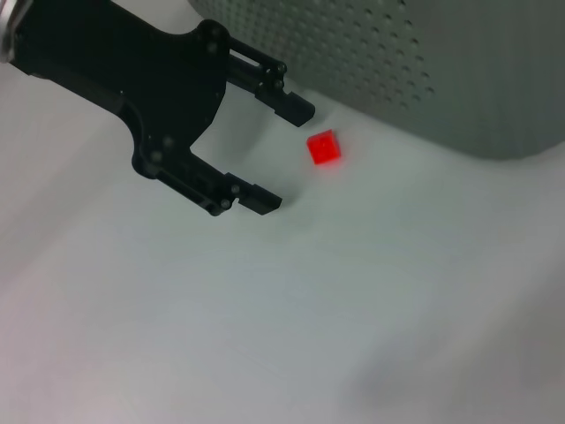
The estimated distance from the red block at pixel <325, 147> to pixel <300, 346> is 116 mm.
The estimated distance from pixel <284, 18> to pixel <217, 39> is 44 mm.
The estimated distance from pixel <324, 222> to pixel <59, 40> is 164 mm.
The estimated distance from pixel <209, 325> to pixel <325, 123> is 142 mm.
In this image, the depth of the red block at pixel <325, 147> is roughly 316 mm.
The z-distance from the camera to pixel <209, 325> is 309 mm.
